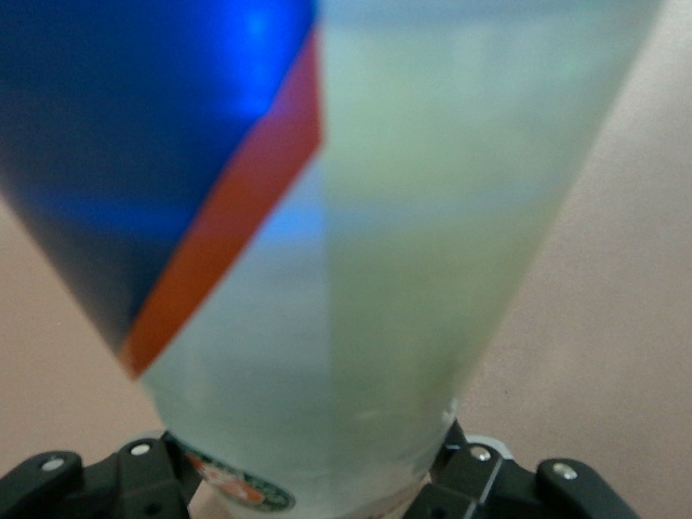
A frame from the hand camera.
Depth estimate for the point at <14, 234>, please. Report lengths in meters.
0.278
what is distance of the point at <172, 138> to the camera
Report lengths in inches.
5.6
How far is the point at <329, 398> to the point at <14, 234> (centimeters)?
26.7
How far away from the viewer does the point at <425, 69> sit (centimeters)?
16.3
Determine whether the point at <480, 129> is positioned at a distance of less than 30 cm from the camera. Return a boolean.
True
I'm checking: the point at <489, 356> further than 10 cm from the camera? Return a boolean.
True
